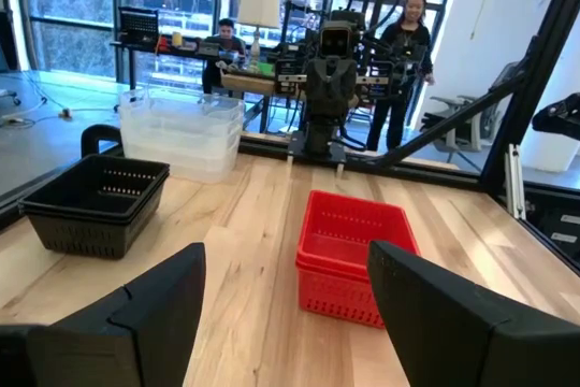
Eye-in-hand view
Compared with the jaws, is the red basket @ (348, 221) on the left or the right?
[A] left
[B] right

B

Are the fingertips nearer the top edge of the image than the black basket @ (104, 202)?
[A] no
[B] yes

A

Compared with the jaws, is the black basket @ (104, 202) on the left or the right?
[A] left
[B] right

A

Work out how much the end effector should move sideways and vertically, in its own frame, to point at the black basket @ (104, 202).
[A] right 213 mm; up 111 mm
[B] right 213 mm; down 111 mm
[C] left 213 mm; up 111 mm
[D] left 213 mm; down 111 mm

D

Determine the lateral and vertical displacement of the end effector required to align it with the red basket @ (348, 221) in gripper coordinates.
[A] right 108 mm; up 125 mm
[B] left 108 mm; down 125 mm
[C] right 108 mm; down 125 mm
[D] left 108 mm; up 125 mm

C

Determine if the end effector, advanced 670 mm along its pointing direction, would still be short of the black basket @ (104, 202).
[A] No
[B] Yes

A

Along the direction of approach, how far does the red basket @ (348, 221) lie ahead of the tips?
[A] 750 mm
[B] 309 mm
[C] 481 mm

B

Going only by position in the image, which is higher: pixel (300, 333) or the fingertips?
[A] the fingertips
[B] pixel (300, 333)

A

